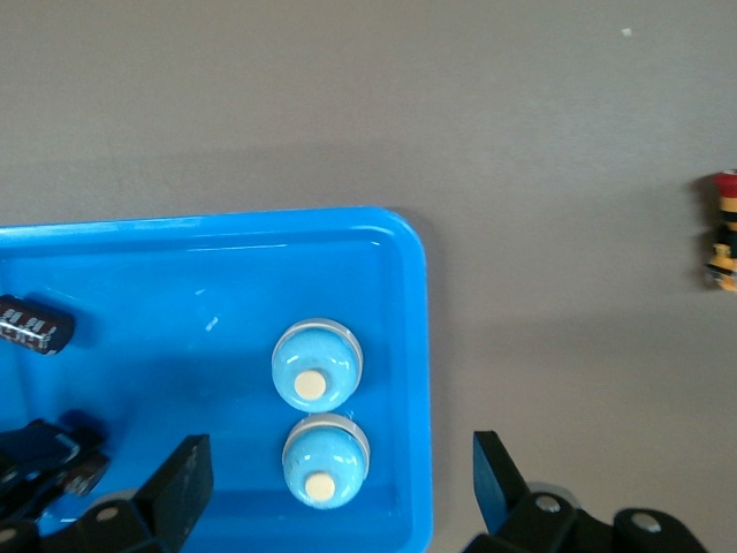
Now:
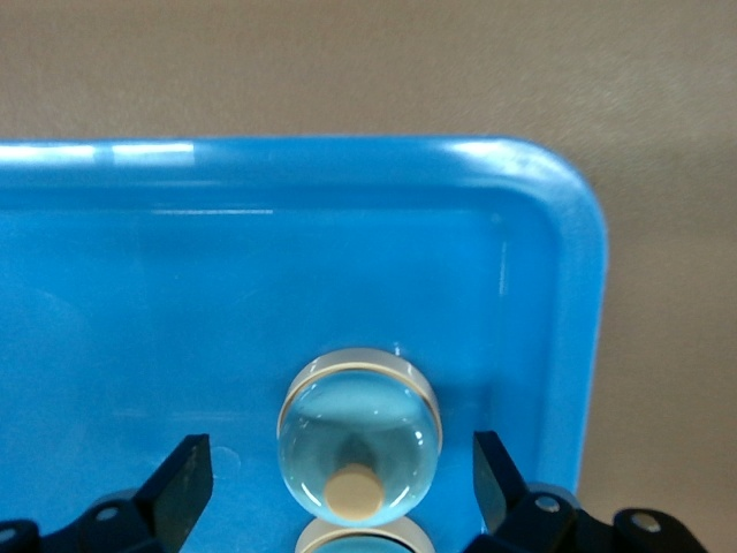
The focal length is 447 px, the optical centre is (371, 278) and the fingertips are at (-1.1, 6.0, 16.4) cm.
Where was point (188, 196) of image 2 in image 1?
[214, 240]
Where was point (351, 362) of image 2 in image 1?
[311, 324]
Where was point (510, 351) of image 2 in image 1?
[393, 319]
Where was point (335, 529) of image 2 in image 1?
[307, 423]
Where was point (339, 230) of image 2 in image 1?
[300, 255]
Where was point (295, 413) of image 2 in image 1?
[281, 351]
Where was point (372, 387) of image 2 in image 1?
[321, 334]
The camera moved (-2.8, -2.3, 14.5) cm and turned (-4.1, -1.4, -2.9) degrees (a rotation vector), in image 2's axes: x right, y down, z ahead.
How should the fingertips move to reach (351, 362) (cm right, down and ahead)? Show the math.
Same point in image 1: (311, 324)
Lens distortion: small
With the camera's turn undone = (311, 324) rotated by (4.1, 1.4, 2.9) degrees = (321, 289)
Parallax in y = 289 - 362 = -73 px
Pixels from centre = 289 - 278 = 11 px
Depth = (focal length * move down - pixels from centre * move ahead) / parallax = (447 * (-2.3) - 11 * 14.5) / (-73) = (-1028.1 - 159.5) / (-73) = -1187.6 / (-73) = 16.3 cm
Right of the camera = (x - centre x) * depth / focal length = (351 - 371) * 16.3 / 447 = -0.7 cm
Down from the camera = (y - centre y) * depth / focal length = (362 - 278) * 16.3 / 447 = 3.1 cm
Offset = (right, down, depth) - fingertips = (-0.7, 3.1, 16.3) - (-1.1, 6.0, 16.4) = (0.4, -2.9, -0.1) cm
Between the fingers? no
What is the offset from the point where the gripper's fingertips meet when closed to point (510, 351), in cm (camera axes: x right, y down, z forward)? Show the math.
Same point in image 1: (393, 319)
Lens distortion: small
With the camera's turn undone = (393, 319) rotated by (4.1, 1.4, 2.9) degrees = (403, 288)
Parallax in x = 403 - 510 = -107 px
Pixels from centre = 403 - 371 = 32 px
Depth = (focal length * move right - pixels from centre * move ahead) / parallax = (447 * (-2.8) - 32 * 14.5) / (-107) = (-1251.6 - 464) / (-107) = -1715.6 / (-107) = 16.0 cm
Right of the camera = (x - centre x) * depth / focal length = (510 - 371) * 16.0 / 447 = 5.0 cm
Down from the camera = (y - centre y) * depth / focal length = (351 - 278) * 16.0 / 447 = 2.6 cm
Offset = (right, down, depth) - fingertips = (5.0, 2.6, 16.0) - (-1.1, 6.0, 16.4) = (6.1, -3.4, -0.4) cm
Between the fingers? no
